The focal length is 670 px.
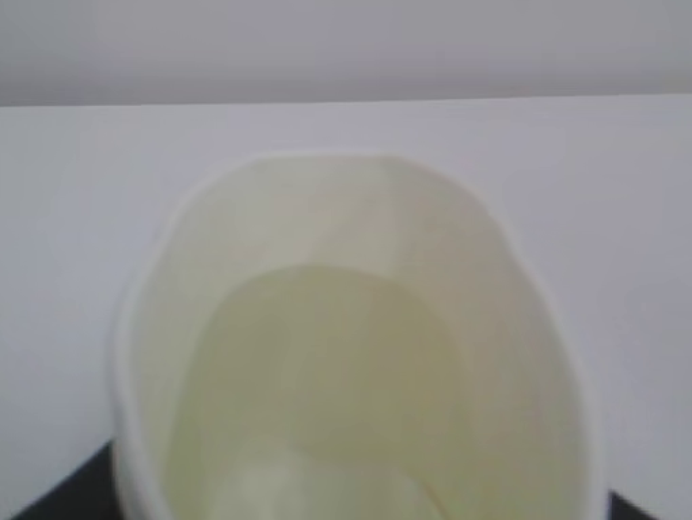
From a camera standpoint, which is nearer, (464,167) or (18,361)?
(18,361)

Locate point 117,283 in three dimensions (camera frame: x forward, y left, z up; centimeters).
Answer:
(20.2, 7.0, -0.7)

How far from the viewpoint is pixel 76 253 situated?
8.27 inches

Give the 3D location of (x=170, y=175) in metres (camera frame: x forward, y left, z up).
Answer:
(0.255, 0.068, 0.033)

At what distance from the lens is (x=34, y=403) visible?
162 mm

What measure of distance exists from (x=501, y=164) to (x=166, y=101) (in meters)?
0.170

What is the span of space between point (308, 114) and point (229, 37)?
0.193ft

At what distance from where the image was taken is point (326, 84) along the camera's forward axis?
0.358 metres

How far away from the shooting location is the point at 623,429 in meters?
0.181

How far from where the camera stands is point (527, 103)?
0.355 m

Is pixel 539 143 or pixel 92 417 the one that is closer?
pixel 92 417

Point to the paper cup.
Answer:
(356, 364)

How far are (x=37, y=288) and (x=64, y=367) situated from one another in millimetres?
35

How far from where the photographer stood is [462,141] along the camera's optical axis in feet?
1.019

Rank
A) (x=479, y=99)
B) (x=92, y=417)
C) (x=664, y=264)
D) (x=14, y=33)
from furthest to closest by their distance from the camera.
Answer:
(x=479, y=99), (x=14, y=33), (x=664, y=264), (x=92, y=417)

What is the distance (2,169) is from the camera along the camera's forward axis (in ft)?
0.799

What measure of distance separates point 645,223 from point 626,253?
0.088ft

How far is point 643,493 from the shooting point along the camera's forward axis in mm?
166
